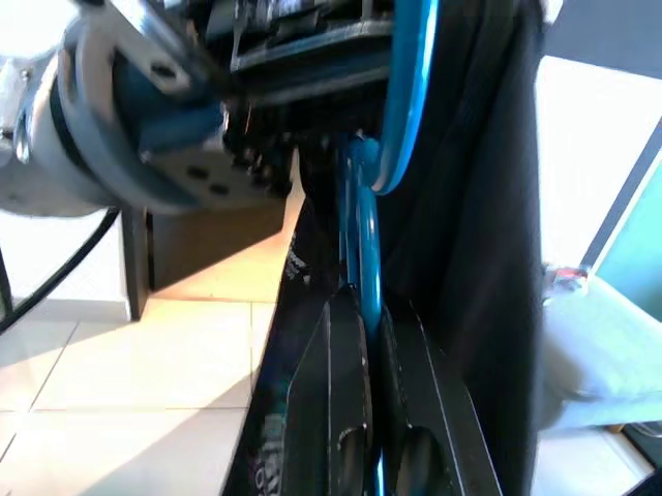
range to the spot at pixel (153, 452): 92.3 cm.
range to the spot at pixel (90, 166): 13.2 cm.
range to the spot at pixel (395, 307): 8.2 cm.
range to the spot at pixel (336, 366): 7.0 cm.
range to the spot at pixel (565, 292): 112.1 cm.
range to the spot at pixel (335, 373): 6.8 cm.
